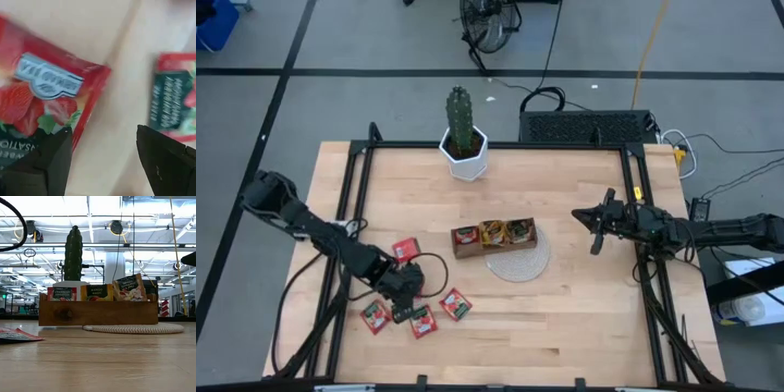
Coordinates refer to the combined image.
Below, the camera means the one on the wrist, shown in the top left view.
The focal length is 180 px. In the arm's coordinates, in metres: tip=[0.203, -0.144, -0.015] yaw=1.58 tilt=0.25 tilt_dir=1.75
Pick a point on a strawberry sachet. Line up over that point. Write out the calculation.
Strawberry sachet: at (25, 98)
Spot straight below the gripper: (102, 130)
Error right in the image ≈ -0.043 m
Error up in the image ≈ 0.024 m
Image right, in the arm's axes = (cos(yaw), sin(yaw)) = (cos(1.58), sin(1.58)) = (-0.009, 1.000)
Image up, in the arm's axes = (-sin(yaw), cos(yaw)) = (-1.000, -0.009)
Move = error right × image right + error up × image up = -0.043 × (-0.009, 1.000) + 0.024 × (-1.000, -0.009) = (-0.024, -0.043) m
Target = tip + move = (0.203, -0.144) + (-0.024, -0.043) = (0.179, -0.187) m
Distance to move = √((-0.024)² + (-0.043)²) = 0.049 m
Lined up already (within 0.02 m)? 0.049 ≥ 0.02, so no
